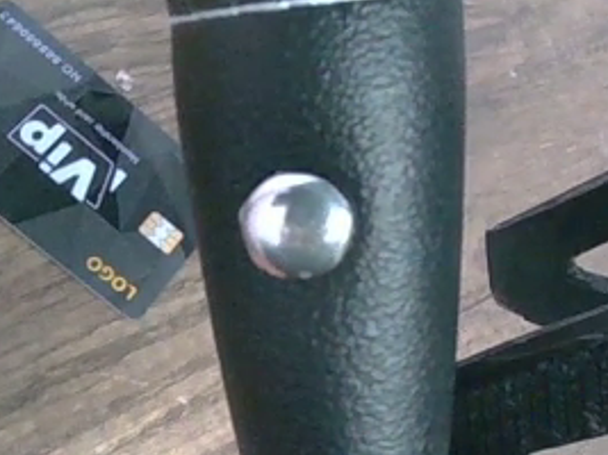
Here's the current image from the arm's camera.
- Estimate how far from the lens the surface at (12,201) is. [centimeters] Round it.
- 24 cm
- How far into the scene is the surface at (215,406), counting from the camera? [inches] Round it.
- 10 in
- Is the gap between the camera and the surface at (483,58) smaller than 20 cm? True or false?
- false
